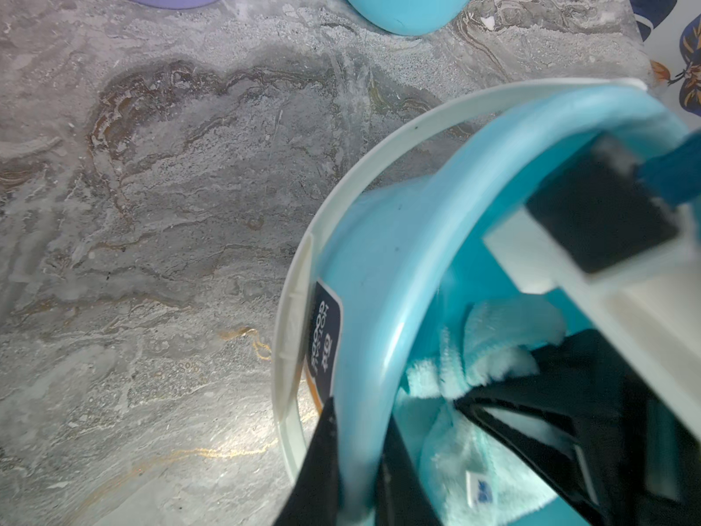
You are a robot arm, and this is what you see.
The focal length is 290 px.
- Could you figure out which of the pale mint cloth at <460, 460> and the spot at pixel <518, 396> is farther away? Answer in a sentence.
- When the pale mint cloth at <460, 460> and the spot at pixel <518, 396> are compared by camera distance, the farther is the pale mint cloth at <460, 460>.
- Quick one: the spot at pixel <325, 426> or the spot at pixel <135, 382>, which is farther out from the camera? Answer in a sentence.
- Between the spot at pixel <135, 382> and the spot at pixel <325, 426>, the greater distance from the camera belongs to the spot at pixel <135, 382>.
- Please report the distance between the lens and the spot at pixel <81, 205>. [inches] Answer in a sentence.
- From where the picture was taken, the spot at pixel <81, 205> is about 8.8 inches away.
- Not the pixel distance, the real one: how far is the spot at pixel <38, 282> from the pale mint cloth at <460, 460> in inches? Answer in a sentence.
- The direct distance between the spot at pixel <38, 282> and the pale mint cloth at <460, 460> works out to 12.1 inches.
